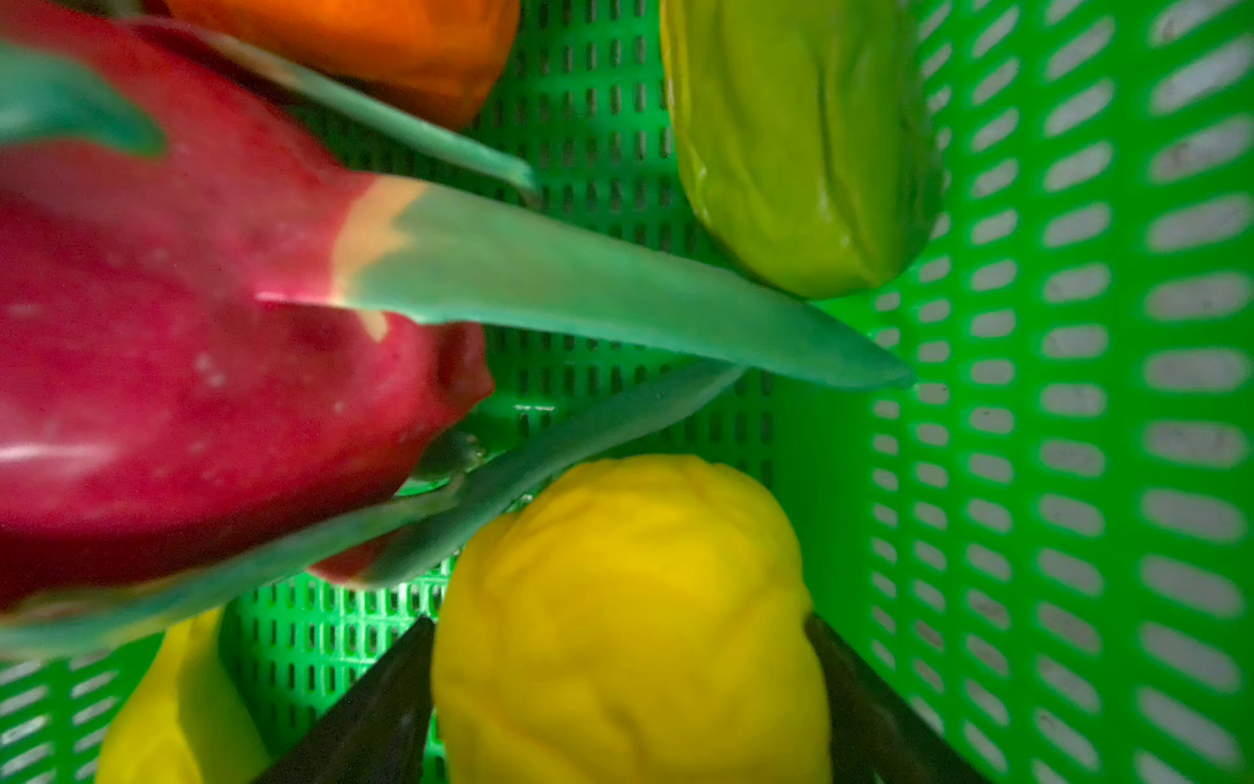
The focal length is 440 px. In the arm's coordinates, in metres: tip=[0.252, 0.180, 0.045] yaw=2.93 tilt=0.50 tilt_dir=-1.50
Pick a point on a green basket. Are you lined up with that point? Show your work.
Green basket: at (1059, 408)
Where the gripper would land: (612, 637)
Gap right in the picture ~ 0.066 m
Gap up in the picture ~ 0.047 m
Picture right, in the arm's axes = (cos(yaw), sin(yaw)) = (cos(2.93), sin(2.93)) = (-0.978, 0.210)
Picture up, in the arm's axes = (-sin(yaw), cos(yaw)) = (-0.210, -0.978)
Move = gap right * picture right + gap up * picture up = 0.066 * (-0.978, 0.210) + 0.047 * (-0.210, -0.978) = (-0.074, -0.032) m
Target = tip + move = (0.252, 0.180) + (-0.074, -0.032) = (0.178, 0.148) m
Distance to move = sqrt((-0.074)**2 + (-0.032)**2) = 0.081 m
Lined up (within 0.02 m)? 0.081 >= 0.02, so no
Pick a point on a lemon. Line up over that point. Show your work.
Lemon: at (624, 563)
Where the gripper would land: (612, 637)
Gap right in the picture ~ 0.005 m
Gap up in the picture ~ 0.023 m
Picture right, in the arm's axes = (cos(yaw), sin(yaw)) = (cos(2.93), sin(2.93)) = (-0.978, 0.210)
Picture up, in the arm's axes = (-sin(yaw), cos(yaw)) = (-0.210, -0.978)
Move = gap right * picture right + gap up * picture up = 0.005 * (-0.978, 0.210) + 0.023 * (-0.210, -0.978) = (-0.010, -0.021) m
Target = tip + move = (0.252, 0.180) + (-0.010, -0.021) = (0.242, 0.159) m
Distance to move = sqrt((-0.010)**2 + (-0.021)**2) = 0.023 m
Lined up before moving (within 0.02 m)? 0.023 >= 0.02, so no
